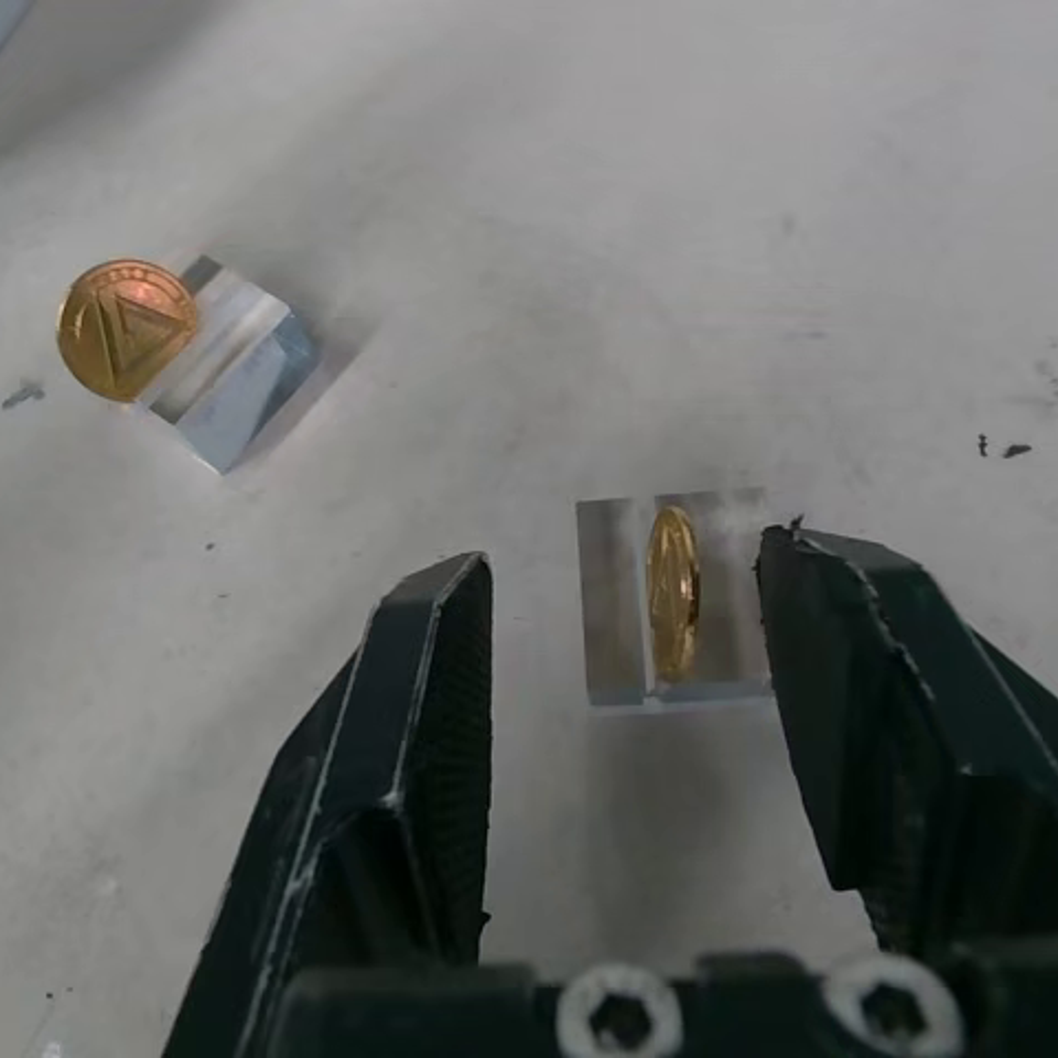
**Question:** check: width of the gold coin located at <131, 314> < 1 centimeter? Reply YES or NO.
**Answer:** NO.

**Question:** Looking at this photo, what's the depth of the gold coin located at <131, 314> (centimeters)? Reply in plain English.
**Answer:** Relative to the camera, the gold coin located at <131, 314> sits at a depth of 14.1 centimeters.

